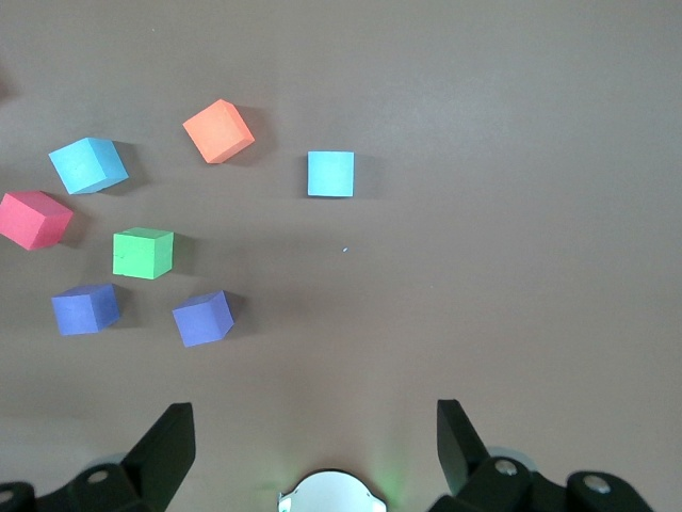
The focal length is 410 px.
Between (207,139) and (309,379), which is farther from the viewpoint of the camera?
(309,379)

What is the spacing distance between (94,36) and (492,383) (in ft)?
2.608

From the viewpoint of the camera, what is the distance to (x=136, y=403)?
70.3cm

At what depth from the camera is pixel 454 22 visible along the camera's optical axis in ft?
1.828

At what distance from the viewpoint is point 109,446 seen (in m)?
0.724

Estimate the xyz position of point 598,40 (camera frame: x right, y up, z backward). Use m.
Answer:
(0.347, 0.296, -0.555)

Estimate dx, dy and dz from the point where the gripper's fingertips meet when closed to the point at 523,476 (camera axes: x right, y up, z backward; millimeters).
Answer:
(55, 6, 63)

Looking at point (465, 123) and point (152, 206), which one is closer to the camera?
point (465, 123)

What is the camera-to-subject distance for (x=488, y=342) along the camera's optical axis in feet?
2.150

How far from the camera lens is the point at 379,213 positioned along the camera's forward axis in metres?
0.617

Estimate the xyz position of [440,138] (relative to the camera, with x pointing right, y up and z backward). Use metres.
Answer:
(0.139, 0.171, -0.591)

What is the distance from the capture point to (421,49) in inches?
22.28

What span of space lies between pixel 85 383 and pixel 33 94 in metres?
0.465

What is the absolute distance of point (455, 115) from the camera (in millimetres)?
583

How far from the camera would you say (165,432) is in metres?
0.126

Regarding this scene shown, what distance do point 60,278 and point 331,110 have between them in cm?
50.8

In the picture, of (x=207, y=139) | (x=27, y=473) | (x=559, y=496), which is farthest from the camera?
(x=27, y=473)

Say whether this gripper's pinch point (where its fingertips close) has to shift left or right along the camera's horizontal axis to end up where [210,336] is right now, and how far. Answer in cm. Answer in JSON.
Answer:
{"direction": "left", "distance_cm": 18.3}

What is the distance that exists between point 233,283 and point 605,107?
23.68 inches

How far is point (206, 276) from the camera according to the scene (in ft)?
2.130

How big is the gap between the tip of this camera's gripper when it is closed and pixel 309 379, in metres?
0.538

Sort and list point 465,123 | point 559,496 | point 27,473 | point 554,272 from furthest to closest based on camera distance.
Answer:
point 27,473, point 554,272, point 465,123, point 559,496

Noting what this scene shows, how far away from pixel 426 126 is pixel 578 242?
0.287 meters

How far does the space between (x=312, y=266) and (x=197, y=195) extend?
20.4cm

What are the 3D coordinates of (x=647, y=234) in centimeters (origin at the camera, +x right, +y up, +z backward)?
(45.3, 3.5, -60.8)

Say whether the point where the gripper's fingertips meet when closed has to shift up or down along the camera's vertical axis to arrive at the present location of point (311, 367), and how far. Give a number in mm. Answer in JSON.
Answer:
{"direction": "down", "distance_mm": 120}

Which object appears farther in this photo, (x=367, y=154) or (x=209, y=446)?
(x=209, y=446)
